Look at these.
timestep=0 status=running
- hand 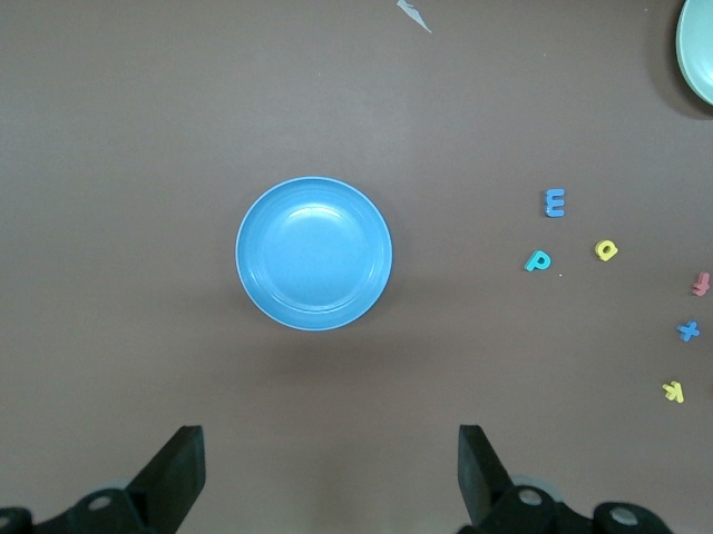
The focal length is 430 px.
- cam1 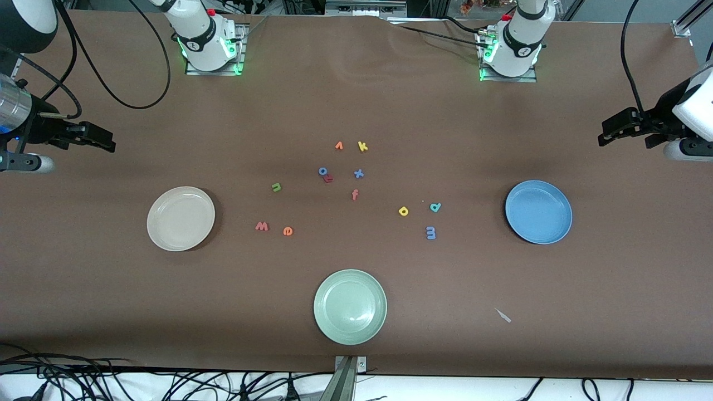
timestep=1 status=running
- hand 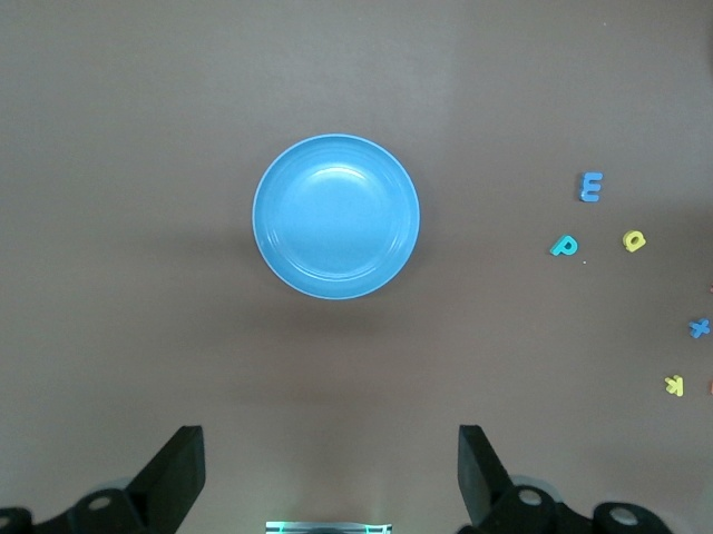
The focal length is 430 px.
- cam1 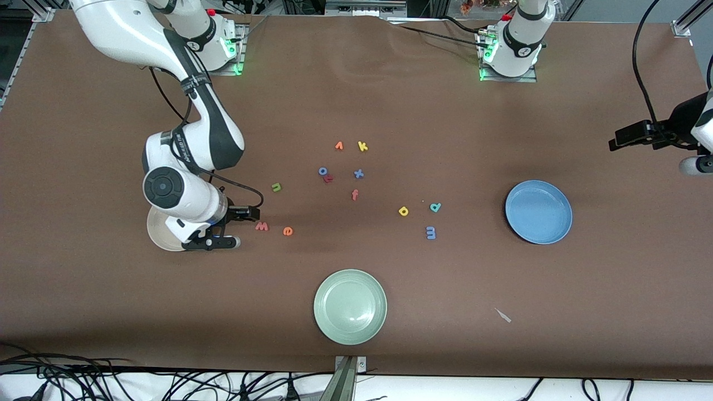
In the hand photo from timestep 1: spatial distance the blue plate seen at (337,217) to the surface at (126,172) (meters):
0.251
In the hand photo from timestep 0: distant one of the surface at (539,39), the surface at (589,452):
surface at (589,452)
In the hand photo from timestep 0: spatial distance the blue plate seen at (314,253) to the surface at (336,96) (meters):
0.201
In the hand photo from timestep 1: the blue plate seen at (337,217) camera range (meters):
0.531
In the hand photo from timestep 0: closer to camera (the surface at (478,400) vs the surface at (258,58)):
surface at (258,58)
